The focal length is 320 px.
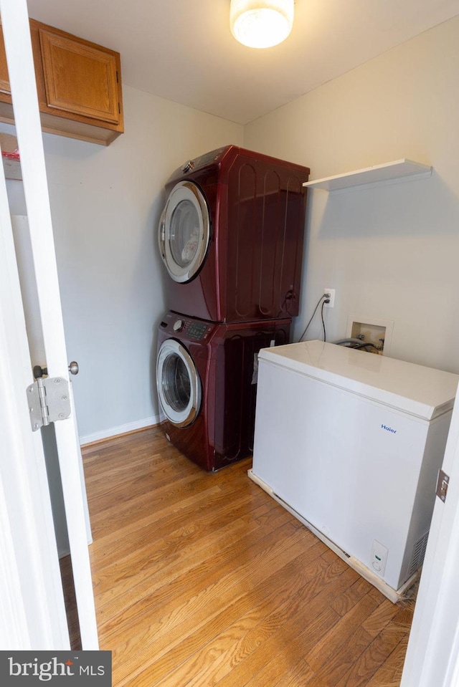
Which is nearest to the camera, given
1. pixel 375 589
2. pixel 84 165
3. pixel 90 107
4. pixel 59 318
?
pixel 59 318

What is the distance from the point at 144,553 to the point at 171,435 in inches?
32.3

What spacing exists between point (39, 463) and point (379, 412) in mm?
1092

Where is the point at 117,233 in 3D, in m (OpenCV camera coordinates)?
(-0.74, -0.72, 2.11)

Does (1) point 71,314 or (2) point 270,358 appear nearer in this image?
(2) point 270,358

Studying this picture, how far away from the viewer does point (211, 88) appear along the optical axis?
6.44 ft

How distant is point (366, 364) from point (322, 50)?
155 cm

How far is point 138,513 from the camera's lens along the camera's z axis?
1646mm

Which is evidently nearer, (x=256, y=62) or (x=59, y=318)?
(x=59, y=318)

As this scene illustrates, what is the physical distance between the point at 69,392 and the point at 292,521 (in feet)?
4.57

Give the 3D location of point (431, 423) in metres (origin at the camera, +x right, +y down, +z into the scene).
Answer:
(0.67, 0.26, 1.07)

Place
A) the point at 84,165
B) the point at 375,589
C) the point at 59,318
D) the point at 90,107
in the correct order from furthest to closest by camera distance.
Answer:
the point at 84,165, the point at 90,107, the point at 375,589, the point at 59,318

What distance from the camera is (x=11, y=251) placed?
0.55 metres

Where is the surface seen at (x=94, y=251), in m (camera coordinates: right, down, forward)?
(-0.86, -0.58, 2.05)

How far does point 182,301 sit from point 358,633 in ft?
5.64

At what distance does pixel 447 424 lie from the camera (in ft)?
3.74

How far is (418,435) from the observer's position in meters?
1.10

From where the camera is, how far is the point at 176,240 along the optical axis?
1979 mm

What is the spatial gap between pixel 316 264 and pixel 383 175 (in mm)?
642

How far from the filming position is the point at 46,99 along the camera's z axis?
4.77 ft

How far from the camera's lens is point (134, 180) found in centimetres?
211

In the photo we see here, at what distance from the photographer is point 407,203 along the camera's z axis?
1.57 meters
